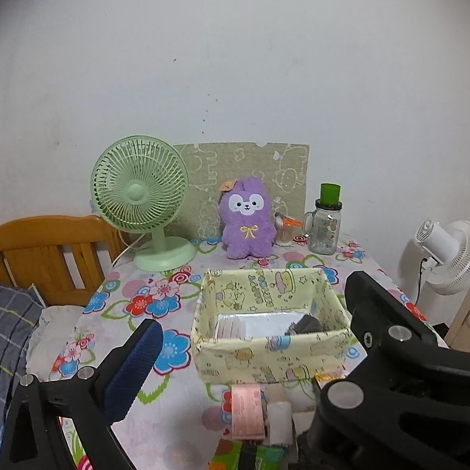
I need to know which is nearer the camera, the purple plush or the green fan. The green fan, it seems.
